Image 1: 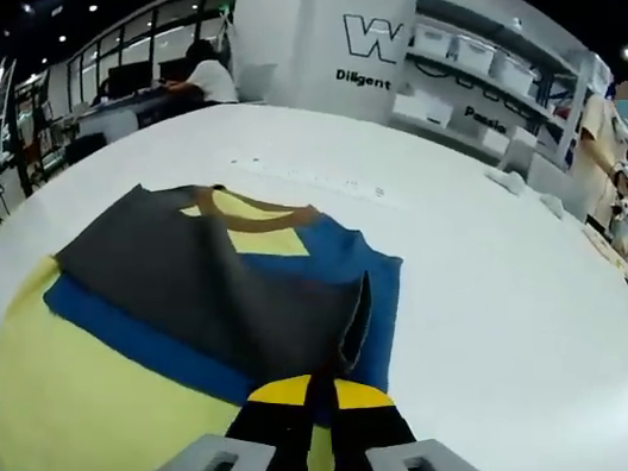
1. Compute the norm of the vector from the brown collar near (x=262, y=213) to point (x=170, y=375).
About 7.1 inches, straight-line.
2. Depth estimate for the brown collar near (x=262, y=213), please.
Roughly 10.2 inches.
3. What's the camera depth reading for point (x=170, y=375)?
Roughly 4.6 inches.
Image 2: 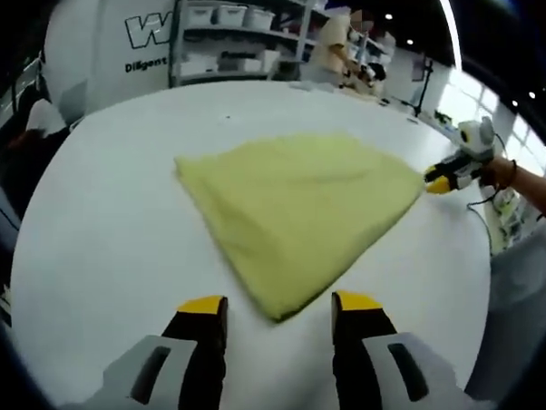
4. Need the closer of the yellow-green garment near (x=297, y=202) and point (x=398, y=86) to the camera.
Should be the yellow-green garment near (x=297, y=202).
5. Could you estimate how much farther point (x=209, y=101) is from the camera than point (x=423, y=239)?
Around 12.1 inches, I think.
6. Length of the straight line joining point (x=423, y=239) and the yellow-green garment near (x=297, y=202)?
Close to 6.8 inches.
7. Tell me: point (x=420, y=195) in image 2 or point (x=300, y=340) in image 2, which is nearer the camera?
It's point (x=300, y=340) in image 2.
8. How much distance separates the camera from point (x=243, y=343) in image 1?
5.5 inches, roughly.
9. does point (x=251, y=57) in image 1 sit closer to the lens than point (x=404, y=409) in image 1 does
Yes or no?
no
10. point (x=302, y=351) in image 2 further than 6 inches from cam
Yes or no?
no
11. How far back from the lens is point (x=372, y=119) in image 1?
89.3 inches or so.
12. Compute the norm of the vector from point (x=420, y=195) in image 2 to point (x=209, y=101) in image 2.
About 23.1 inches, straight-line.
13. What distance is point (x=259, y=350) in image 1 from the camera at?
Point (x=259, y=350) in image 1 sits about 5.4 inches away.
